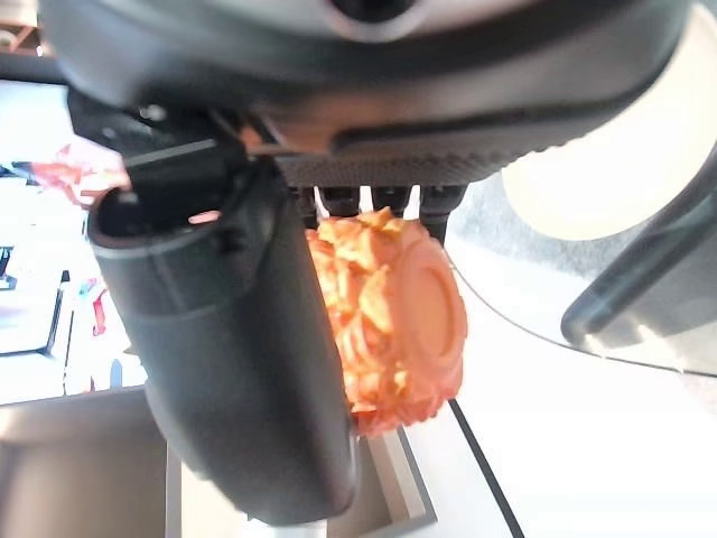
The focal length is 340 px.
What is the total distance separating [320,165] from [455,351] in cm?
7.1

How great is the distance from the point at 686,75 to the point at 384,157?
25.9 centimetres

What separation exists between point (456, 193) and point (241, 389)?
0.303 feet

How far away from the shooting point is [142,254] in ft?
0.156

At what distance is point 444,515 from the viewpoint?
752mm

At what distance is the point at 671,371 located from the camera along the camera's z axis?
255mm

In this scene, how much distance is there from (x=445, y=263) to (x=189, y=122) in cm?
8.9

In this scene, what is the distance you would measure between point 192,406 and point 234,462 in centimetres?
1.6

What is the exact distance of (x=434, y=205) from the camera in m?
0.120

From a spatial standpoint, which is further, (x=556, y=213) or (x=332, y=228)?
(x=556, y=213)

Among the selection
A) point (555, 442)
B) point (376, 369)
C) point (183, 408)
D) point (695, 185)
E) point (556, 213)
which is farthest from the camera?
point (555, 442)

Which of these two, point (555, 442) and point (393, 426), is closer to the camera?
point (393, 426)

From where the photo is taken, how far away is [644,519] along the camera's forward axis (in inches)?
20.37

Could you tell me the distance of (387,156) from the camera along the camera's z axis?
62mm

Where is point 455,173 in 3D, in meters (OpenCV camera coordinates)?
(0.024, -0.026, 0.082)

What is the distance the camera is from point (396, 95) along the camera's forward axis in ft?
0.152

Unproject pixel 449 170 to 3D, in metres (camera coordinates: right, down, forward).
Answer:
(0.022, -0.026, 0.081)

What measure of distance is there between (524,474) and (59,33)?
3.034ft

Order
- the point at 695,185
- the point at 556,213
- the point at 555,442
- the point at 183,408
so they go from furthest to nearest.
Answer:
the point at 555,442, the point at 556,213, the point at 695,185, the point at 183,408

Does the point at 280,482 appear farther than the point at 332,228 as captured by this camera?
No

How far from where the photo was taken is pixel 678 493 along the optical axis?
474 millimetres

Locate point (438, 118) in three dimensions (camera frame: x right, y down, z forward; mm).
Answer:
(12, -24, 51)

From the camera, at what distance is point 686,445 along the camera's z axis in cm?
46.3
